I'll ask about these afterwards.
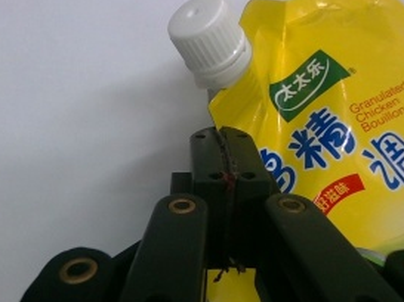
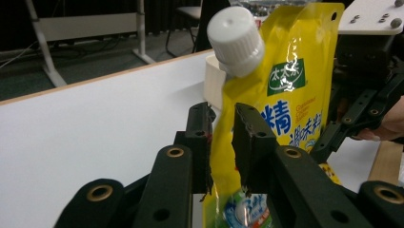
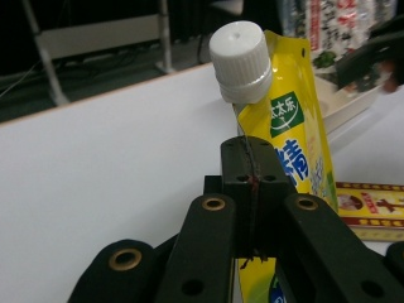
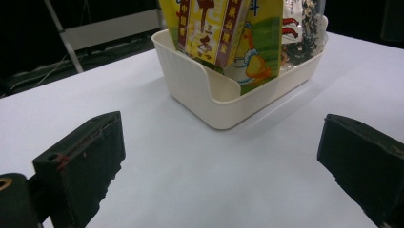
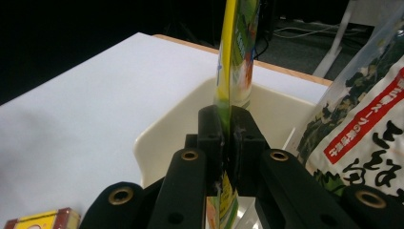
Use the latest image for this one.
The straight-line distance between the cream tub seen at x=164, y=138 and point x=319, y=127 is 12.9 cm.
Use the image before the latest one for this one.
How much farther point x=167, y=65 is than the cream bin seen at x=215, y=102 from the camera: 4.7 cm.
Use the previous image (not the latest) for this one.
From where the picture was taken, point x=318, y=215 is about 17.6 cm away.
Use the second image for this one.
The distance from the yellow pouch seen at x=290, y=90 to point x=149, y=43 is 239.7 cm.
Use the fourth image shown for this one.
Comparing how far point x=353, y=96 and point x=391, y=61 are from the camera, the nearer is point x=353, y=96.
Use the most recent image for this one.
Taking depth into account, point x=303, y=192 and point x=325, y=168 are 10.9 cm apart.
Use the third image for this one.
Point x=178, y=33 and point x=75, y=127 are 232.7 cm apart.
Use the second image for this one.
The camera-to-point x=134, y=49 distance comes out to 205.6 cm.
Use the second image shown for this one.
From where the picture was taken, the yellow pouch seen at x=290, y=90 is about 14.2 cm away.
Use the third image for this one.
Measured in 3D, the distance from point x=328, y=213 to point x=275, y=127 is 5.6 cm.
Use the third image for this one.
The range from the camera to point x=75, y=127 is 39.8 cm.
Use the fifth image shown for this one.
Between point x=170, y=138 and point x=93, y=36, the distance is 114.2 cm.
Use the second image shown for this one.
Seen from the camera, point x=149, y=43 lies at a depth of 231.4 cm.
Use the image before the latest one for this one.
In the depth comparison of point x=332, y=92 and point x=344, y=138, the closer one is point x=344, y=138.
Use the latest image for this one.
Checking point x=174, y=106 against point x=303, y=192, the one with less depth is point x=303, y=192.
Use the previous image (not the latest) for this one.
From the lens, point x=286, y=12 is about 28.5 cm away.
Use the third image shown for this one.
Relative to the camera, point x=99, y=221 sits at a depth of 27.4 cm.
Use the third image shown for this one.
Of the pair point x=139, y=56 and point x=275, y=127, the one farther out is point x=139, y=56.
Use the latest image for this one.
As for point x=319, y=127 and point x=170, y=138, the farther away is point x=170, y=138.
